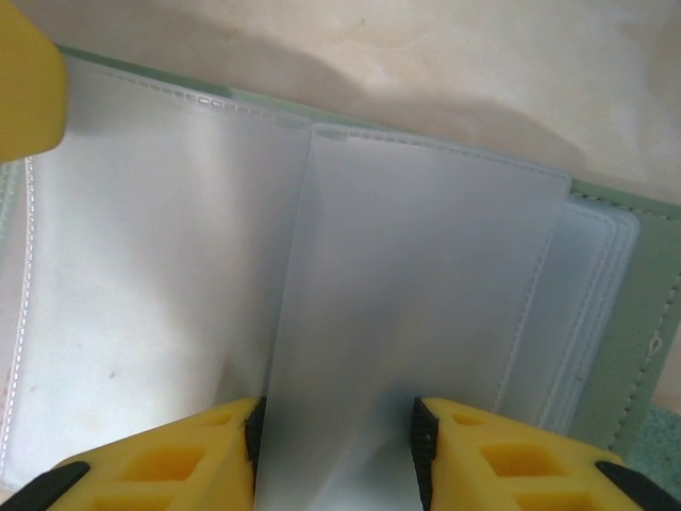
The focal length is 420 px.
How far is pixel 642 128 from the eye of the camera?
8.5cm

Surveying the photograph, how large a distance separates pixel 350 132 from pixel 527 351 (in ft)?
0.194

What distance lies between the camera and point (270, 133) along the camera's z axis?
0.087 metres

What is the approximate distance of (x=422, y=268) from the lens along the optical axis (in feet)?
0.281

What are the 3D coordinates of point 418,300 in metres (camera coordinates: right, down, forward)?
(0.016, 0.008, 0.086)

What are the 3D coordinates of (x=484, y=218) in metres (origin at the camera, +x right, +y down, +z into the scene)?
(0.029, -0.008, 0.084)

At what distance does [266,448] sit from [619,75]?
108 mm

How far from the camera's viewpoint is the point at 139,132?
0.089 metres

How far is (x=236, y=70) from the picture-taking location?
90mm

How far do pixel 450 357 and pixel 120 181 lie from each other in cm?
8.0

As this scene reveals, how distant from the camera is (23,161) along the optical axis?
3.76 inches

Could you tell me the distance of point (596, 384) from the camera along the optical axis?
0.092 m

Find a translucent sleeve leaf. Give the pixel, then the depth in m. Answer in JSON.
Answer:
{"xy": [426, 277], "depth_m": 0.086}

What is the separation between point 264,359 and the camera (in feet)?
0.303

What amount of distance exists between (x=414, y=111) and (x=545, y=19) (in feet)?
0.103
